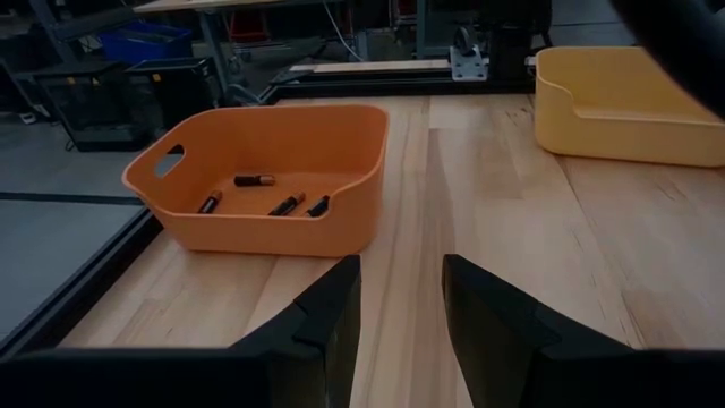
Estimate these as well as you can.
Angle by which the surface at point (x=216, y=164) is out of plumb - 6°
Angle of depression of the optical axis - 37°
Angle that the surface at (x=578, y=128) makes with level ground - 83°
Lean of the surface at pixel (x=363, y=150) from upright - 0°
